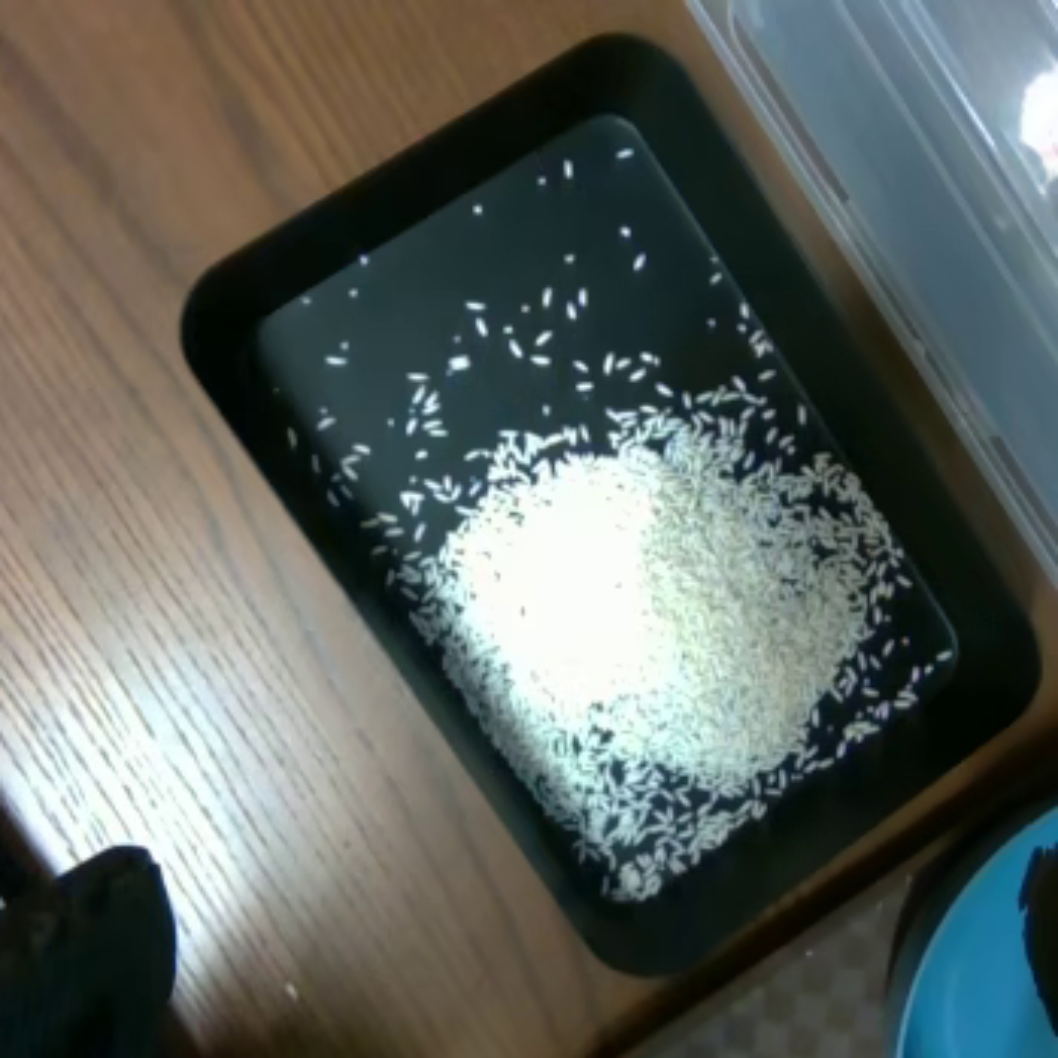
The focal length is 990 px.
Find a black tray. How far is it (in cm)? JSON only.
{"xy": [616, 77], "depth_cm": 34.5}
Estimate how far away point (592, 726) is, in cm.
35.3
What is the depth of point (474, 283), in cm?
34.6
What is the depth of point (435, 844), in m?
0.35
